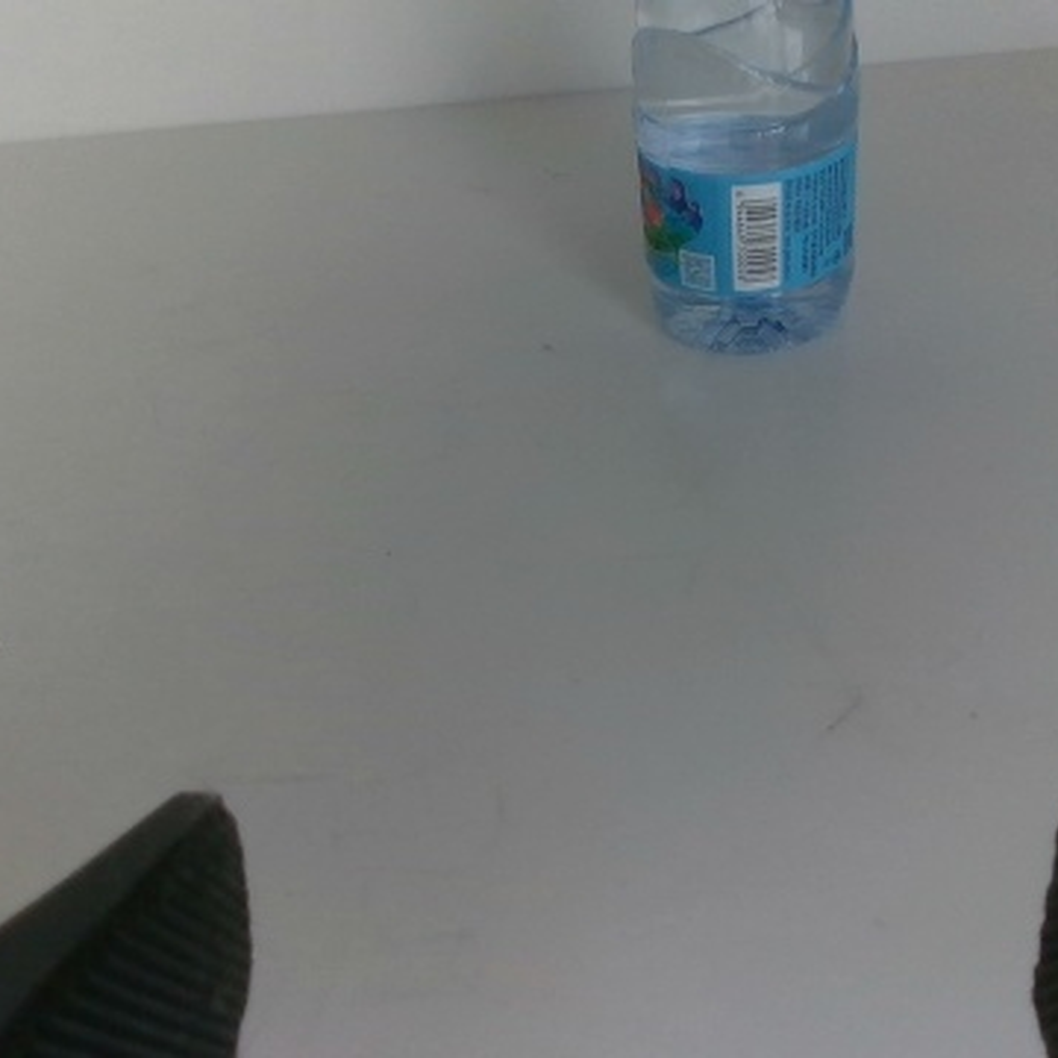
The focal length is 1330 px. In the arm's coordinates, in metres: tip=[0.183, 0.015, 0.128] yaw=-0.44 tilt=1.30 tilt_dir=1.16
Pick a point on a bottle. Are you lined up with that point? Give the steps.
Bottle: pixel (745, 63)
Where the gripper would land if lowered vertically: below the picture
Offset right in the picture ≈ 0.035 m
Offset up in the picture ≈ 0.289 m
Picture right, in the arm's axes = (cos(yaw), sin(yaw)) = (cos(-0.44), sin(-0.44)) = (0.905, -0.426)
Picture up, in the arm's axes = (-sin(yaw), cos(yaw)) = (0.426, 0.905)
Move = offset right × picture right + offset up × picture up = 0.035 × (0.905, -0.426) + 0.289 × (0.426, 0.905) = (0.155, 0.247) m
Goal = tip + move = (0.183, 0.015) + (0.155, 0.247) = (0.338, 0.262) m
Length of the move = √(0.155² + 0.247²) = 0.292 m
Lined up (within 0.02 m)? 0.292 ≥ 0.02, so no
